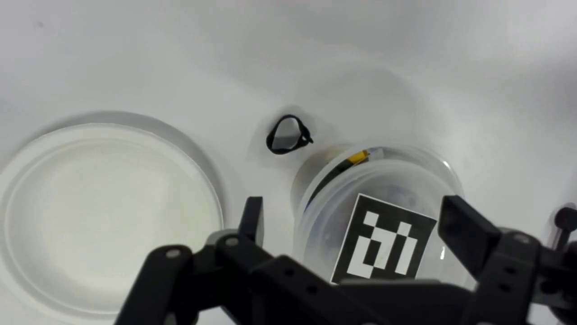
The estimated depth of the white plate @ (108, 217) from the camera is 23.2 centimetres.
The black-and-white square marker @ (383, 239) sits 20.5 centimetres from the camera.
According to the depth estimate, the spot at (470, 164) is 30.1 centimetres from the camera.
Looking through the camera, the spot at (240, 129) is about 24.5 centimetres away.
